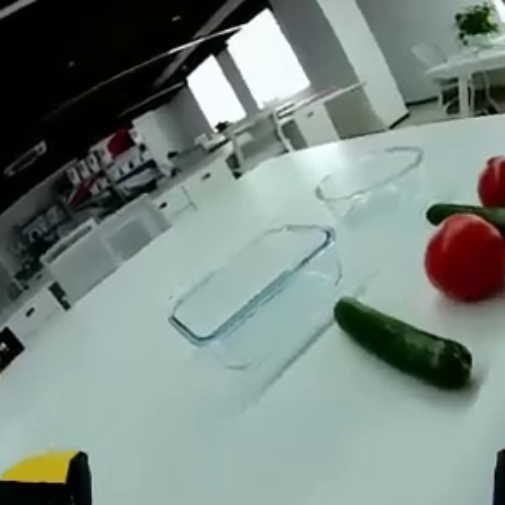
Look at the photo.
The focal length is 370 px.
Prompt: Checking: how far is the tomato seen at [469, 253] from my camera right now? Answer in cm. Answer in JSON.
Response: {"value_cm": 26.3}

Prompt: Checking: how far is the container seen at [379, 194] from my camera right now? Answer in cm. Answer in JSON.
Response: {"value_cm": 45.2}

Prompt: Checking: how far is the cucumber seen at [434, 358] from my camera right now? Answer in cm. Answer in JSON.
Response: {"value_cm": 22.7}

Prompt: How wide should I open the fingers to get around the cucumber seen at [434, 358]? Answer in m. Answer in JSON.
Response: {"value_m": 0.031}

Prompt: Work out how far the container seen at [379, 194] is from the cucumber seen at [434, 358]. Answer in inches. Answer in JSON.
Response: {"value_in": 10.9}

